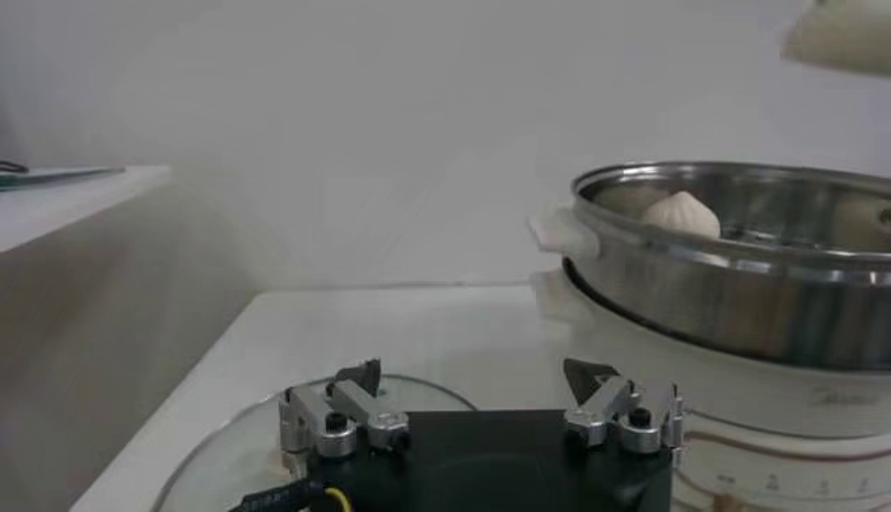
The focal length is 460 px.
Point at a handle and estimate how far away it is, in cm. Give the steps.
Pixel: (564, 237)
Endpoints: (532, 233), (595, 233)
Size in pixels = 595 - 532 = 63 px
True size: about 4.9 cm
Distance = focal length * true size / size in pixels = 460 * 4.9 / 63 = 35.8 cm
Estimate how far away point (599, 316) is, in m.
0.355
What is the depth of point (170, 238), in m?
0.699
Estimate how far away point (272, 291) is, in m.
0.727
